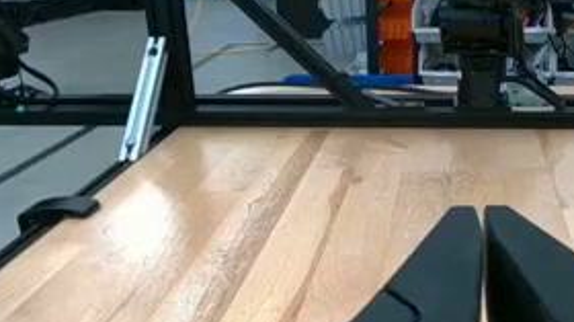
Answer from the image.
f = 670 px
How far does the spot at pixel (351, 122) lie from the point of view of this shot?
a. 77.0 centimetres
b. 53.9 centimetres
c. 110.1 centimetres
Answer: a. 77.0 centimetres
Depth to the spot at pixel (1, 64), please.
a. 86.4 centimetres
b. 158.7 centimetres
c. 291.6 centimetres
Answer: a. 86.4 centimetres
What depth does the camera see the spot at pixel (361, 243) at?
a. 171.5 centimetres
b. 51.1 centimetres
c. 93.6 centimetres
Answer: b. 51.1 centimetres
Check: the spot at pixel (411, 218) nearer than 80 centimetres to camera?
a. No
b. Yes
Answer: b. Yes
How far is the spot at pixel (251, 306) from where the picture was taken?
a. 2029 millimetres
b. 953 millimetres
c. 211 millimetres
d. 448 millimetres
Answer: d. 448 millimetres
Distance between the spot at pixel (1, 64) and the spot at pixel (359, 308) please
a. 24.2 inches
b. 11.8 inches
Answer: a. 24.2 inches
